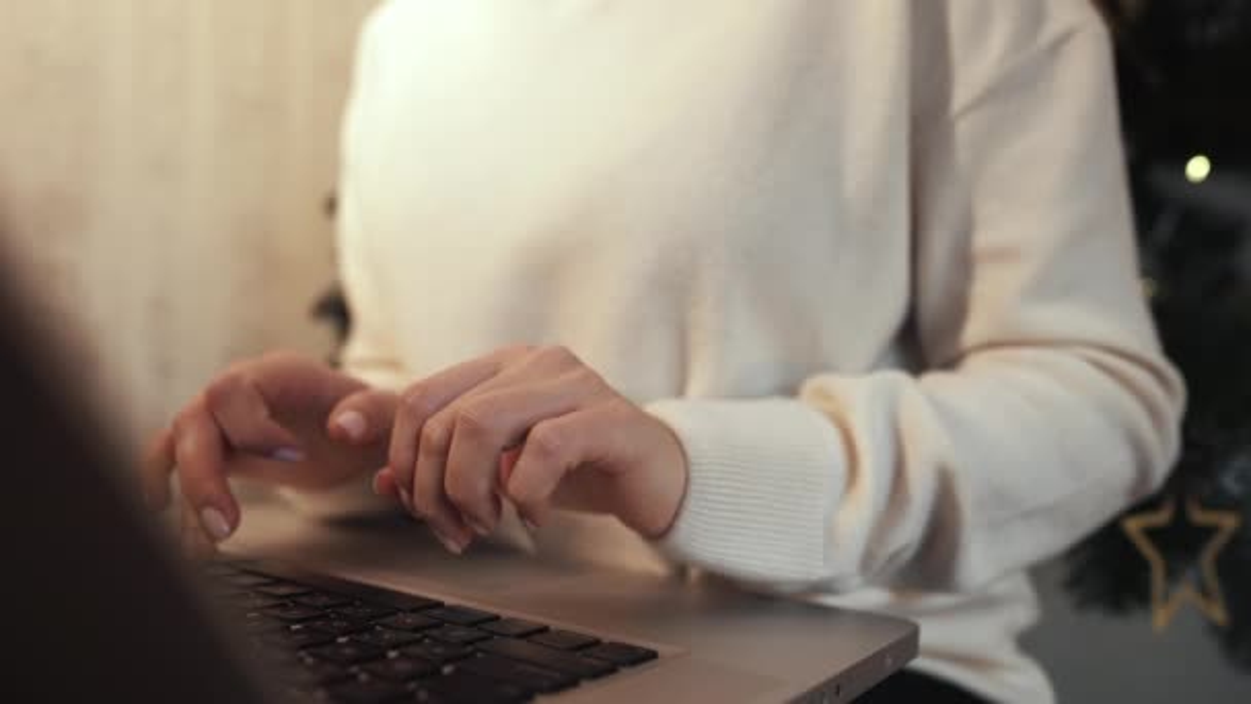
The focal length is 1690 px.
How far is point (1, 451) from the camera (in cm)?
41.1
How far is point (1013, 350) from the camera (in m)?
0.90
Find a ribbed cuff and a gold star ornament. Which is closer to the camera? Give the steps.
Ribbed cuff: at (756, 486), depth ≈ 79.4 cm
Gold star ornament: at (1159, 565), depth ≈ 130.2 cm
Compare the depths: 79.4 < 130.2
Closer to the camera: ribbed cuff
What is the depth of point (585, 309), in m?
0.97
